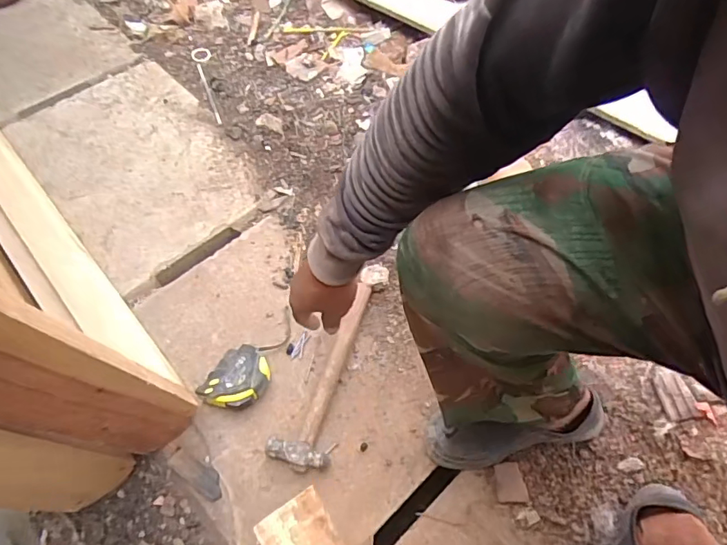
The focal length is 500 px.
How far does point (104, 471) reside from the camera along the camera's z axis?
73.4 centimetres

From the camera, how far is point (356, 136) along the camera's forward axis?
1100 mm

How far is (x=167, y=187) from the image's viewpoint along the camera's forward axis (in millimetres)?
1056

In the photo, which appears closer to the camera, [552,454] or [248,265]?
[552,454]

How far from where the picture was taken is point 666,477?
763 millimetres

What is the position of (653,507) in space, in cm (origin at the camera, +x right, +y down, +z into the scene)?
(40.1, 32.5, 68.8)

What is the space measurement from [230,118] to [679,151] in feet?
3.442

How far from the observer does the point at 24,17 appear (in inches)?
51.85

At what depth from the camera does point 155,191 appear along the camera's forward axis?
1.053 m

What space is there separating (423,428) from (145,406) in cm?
42.5

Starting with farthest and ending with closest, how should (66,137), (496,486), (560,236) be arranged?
(66,137)
(496,486)
(560,236)

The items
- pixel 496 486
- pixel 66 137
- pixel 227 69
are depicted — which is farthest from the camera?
pixel 227 69

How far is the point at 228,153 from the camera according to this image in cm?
111.2

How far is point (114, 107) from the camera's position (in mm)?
1174

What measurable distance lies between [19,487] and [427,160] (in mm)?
629

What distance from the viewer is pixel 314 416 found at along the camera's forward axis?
31.25 inches

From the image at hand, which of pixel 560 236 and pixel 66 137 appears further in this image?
pixel 66 137

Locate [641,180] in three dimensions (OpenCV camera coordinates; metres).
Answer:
(0.219, -0.072, 0.392)

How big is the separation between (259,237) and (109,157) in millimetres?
398

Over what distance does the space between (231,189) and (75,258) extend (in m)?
0.328

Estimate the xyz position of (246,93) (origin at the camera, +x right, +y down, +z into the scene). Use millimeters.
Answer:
(-283, -434, 1203)

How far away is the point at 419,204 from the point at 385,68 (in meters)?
0.834
